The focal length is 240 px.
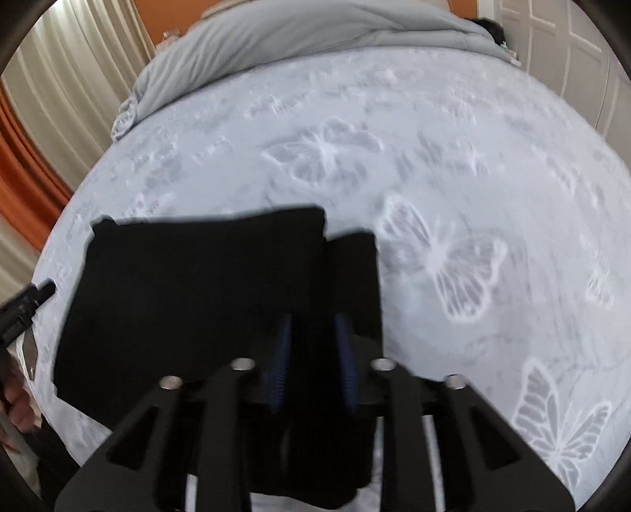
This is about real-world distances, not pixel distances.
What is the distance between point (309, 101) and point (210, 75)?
0.608m

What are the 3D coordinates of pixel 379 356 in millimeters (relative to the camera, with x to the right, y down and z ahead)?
(26, 39, 87)

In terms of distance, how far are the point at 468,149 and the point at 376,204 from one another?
0.494 feet

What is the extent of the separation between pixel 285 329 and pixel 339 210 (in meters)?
0.129

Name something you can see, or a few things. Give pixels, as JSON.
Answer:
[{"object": "pants", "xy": [197, 284]}]

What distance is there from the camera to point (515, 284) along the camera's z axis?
0.136m

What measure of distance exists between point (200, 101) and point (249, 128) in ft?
1.366

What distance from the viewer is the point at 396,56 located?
0.493 meters

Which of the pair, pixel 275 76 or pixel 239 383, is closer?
pixel 239 383

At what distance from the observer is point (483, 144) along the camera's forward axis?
0.728ft

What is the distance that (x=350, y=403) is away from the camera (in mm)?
65

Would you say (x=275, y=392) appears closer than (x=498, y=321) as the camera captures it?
Yes

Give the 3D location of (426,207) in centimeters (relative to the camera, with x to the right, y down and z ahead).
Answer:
(9.6, -4.2, 19.0)

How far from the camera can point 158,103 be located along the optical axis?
2.164 feet

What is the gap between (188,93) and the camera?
0.696 m

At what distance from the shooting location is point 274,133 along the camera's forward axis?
1.008 ft

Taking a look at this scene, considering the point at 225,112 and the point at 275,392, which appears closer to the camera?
the point at 275,392

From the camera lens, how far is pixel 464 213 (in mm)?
178
